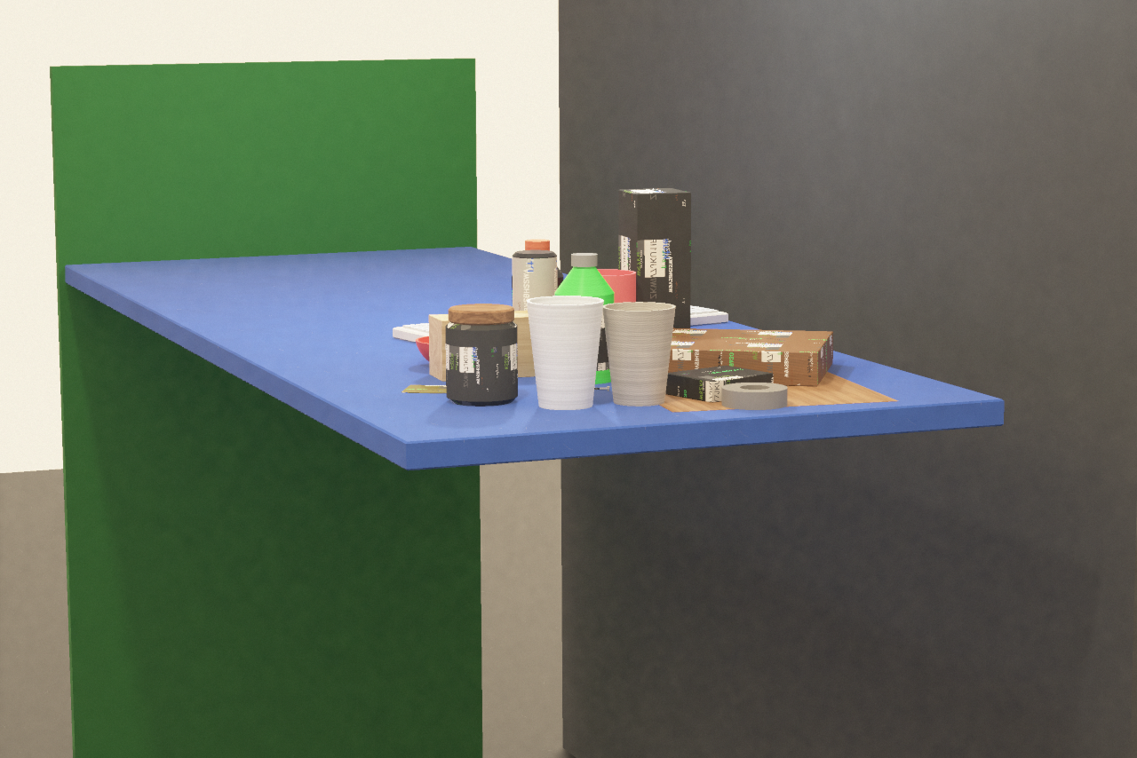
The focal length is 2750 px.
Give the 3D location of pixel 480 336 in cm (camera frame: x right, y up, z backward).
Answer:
(-9.5, 4.5, -294.5)

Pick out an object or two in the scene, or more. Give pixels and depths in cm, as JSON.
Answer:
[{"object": "cup", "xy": [565, 349], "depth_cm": 291.7}]

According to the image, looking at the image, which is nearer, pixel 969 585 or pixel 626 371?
pixel 626 371

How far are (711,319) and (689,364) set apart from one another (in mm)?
507

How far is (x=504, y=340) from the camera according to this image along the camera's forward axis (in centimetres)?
295.5

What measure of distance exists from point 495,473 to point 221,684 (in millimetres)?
2868

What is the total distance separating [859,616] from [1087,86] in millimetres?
914

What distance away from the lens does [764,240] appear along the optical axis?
3.922 metres

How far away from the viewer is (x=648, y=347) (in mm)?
2939

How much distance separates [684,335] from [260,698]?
1.611 meters

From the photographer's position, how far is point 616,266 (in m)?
4.451

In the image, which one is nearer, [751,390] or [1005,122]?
[751,390]

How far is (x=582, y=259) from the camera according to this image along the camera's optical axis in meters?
3.105

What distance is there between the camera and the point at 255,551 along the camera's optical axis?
14.895 feet

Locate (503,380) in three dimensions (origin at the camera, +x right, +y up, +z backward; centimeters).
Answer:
(-7.0, -0.1, -296.0)

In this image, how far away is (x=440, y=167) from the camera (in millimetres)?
4564

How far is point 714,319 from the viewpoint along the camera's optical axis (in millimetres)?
3611

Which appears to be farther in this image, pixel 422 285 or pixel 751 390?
pixel 422 285
